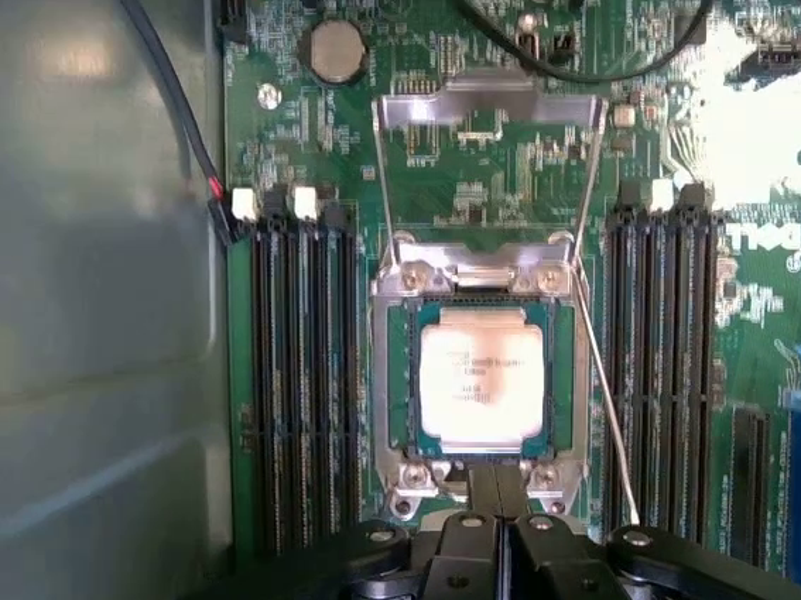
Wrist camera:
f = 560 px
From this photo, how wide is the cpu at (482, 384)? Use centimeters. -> About 4.3 centimeters
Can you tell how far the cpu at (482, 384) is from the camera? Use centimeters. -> About 19.3 centimeters
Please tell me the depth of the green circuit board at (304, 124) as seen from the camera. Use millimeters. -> About 197 millimeters
